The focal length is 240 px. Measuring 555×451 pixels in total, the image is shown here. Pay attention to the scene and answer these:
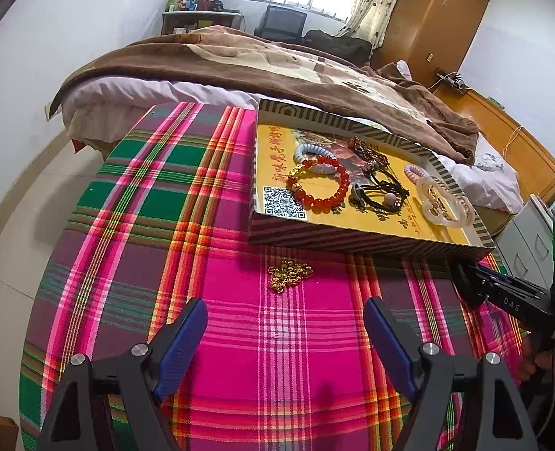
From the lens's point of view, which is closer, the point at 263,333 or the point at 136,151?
the point at 263,333

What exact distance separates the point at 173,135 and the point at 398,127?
75.9 cm

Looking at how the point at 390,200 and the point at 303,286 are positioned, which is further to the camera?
the point at 390,200

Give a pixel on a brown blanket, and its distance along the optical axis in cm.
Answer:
[251,64], 71.8 cm

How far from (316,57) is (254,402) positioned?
1807mm

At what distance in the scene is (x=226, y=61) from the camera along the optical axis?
0.660m

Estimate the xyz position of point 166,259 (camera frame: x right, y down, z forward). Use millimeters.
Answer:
(-81, 24, 160)

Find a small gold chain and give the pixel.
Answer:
(290, 274)

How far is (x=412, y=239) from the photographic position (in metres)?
0.187

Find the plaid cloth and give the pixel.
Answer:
(134, 235)

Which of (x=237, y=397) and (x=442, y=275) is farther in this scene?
(x=442, y=275)

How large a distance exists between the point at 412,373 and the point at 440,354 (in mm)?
14

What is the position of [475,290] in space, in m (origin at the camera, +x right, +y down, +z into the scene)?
(0.214, 0.068, 0.188)

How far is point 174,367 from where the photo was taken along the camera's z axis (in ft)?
0.234

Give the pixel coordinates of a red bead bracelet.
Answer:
[321,190]

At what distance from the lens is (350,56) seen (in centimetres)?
183.6

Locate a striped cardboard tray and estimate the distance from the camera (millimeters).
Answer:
(368,244), 189 millimeters

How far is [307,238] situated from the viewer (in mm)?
180

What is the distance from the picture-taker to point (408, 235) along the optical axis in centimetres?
23.8

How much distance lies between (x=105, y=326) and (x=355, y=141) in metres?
0.370

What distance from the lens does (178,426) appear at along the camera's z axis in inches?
3.53

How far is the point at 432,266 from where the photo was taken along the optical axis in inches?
8.70
